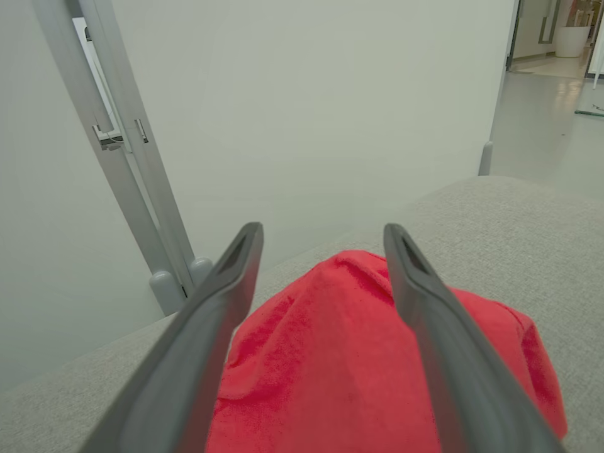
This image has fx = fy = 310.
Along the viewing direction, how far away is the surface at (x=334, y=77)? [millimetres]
574 mm
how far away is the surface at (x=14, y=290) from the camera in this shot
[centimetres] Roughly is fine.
46 cm
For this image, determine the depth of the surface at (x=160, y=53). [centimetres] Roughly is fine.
42 cm
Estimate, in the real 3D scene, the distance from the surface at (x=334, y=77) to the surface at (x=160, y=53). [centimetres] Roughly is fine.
30 cm
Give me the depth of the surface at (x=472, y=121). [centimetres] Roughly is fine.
85 cm
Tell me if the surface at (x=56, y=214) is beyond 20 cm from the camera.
Yes
